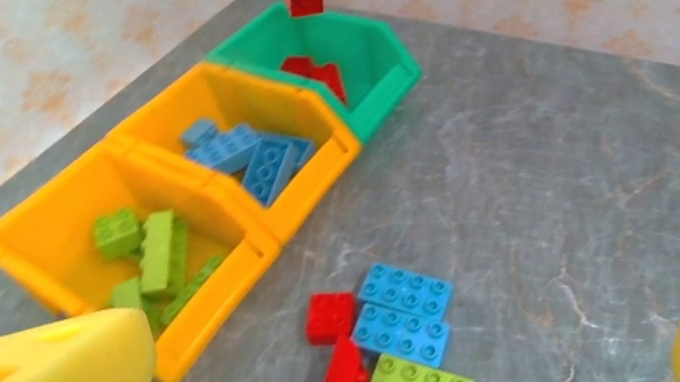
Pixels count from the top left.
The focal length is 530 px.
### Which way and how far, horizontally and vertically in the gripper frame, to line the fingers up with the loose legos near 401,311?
left by 0.7 cm, then down by 20.2 cm

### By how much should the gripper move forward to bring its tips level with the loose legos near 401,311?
21.5 cm

